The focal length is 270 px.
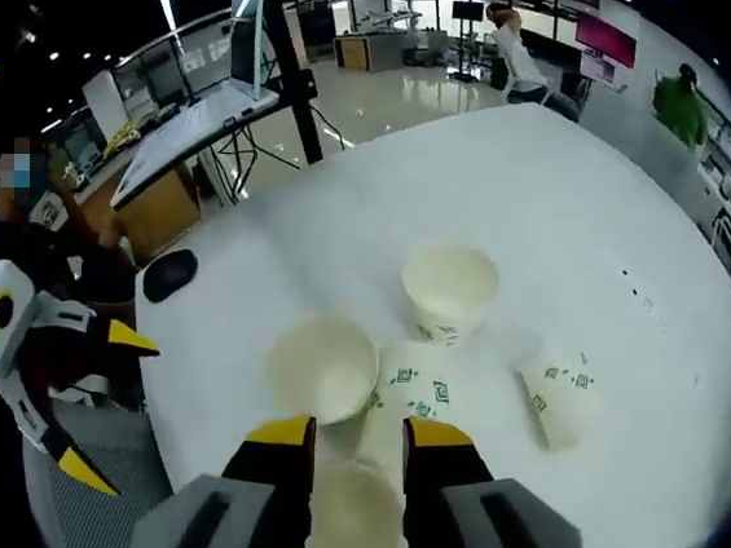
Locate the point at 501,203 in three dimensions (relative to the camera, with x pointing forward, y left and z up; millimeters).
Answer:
(346, -196, 103)

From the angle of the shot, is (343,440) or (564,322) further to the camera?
(564,322)

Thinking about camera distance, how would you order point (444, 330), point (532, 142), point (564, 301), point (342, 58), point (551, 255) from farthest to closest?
point (342, 58)
point (532, 142)
point (551, 255)
point (564, 301)
point (444, 330)

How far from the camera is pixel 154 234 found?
1.373m

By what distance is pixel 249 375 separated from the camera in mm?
236

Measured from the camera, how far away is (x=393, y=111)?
2318 millimetres

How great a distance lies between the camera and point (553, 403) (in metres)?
0.154

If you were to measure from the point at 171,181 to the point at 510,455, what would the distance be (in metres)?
1.863

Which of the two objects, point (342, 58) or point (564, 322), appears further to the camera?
point (342, 58)

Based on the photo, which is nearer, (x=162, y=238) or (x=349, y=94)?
(x=162, y=238)

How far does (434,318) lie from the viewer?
0.594 feet

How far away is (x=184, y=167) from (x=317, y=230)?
2.028m

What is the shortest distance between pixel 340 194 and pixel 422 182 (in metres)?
0.123

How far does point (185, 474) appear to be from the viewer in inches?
6.69

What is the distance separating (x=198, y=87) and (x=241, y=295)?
232.84 inches

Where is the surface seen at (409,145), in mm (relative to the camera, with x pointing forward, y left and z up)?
(460, -83, 240)

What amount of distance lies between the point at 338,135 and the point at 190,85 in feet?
14.107

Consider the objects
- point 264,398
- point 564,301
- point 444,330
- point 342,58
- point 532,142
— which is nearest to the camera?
point 444,330

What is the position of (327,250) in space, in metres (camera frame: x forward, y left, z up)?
(0.321, 0.045, 0.029)

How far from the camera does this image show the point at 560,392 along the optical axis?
0.496 feet

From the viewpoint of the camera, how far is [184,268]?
31.4cm

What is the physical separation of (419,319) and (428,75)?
4478mm

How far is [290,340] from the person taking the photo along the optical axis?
0.172 metres
